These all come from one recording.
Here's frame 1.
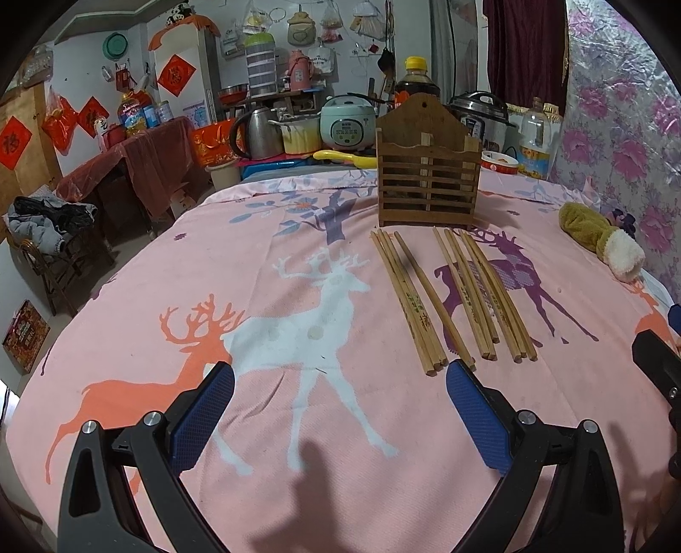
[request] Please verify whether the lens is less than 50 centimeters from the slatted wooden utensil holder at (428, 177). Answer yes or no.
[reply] yes
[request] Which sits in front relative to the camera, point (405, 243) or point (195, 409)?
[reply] point (195, 409)
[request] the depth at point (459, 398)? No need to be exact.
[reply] 10 centimeters
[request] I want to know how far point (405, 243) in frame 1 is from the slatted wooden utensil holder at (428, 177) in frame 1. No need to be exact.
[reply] 10 centimeters
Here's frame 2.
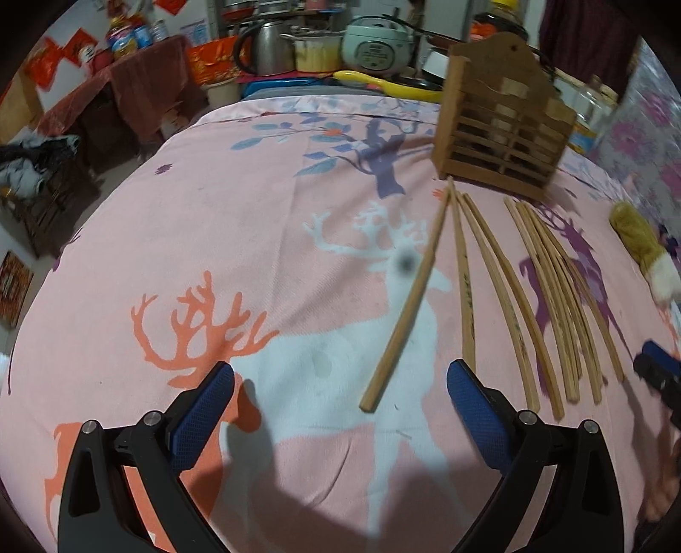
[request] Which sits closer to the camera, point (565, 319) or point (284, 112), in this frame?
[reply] point (565, 319)
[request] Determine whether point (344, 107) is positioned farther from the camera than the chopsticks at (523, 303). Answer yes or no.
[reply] yes
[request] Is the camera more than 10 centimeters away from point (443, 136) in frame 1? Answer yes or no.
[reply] yes
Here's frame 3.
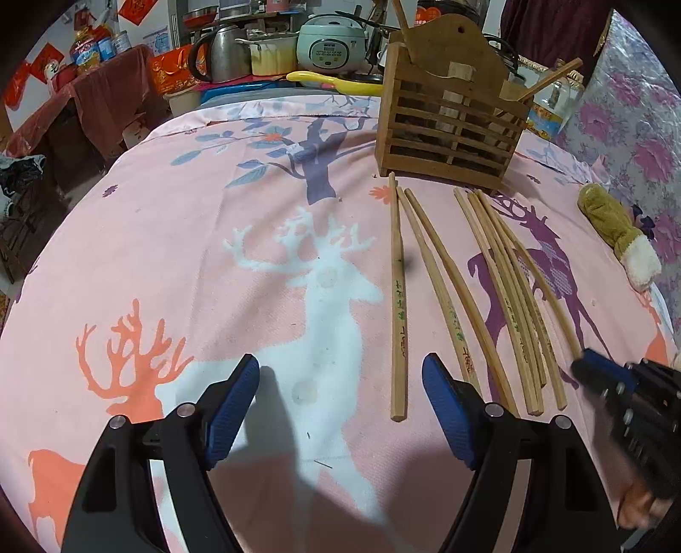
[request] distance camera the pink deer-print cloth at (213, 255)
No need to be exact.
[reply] 16 centimeters
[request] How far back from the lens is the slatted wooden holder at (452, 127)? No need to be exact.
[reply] 20 centimeters
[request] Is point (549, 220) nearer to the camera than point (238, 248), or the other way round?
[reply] point (238, 248)
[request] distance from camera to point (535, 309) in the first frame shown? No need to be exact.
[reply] 21 centimeters
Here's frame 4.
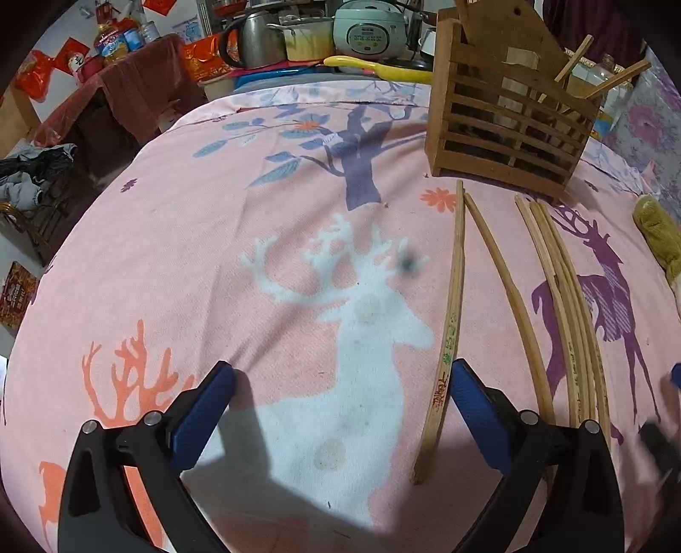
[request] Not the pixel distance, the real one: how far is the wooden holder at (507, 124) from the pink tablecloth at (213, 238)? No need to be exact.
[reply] 23 centimeters
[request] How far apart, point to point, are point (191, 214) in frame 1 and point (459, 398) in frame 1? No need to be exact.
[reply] 56 centimeters
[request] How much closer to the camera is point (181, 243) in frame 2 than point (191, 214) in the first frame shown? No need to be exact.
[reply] 30 centimeters
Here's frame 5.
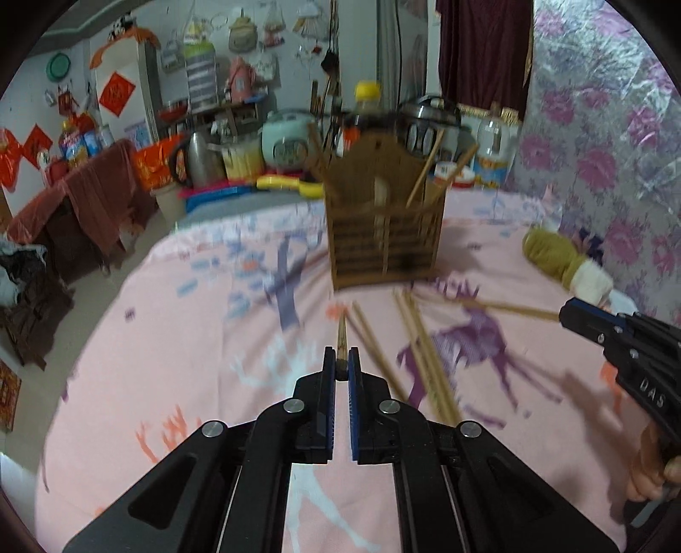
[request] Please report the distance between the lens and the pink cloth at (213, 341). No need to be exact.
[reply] 28 centimeters
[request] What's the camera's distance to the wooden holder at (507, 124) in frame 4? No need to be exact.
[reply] 14 centimeters
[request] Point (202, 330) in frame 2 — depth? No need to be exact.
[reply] 13 centimeters
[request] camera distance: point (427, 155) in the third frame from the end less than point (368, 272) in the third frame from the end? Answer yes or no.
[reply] no
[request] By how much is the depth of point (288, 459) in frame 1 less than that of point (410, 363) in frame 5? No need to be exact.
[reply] 13 centimeters
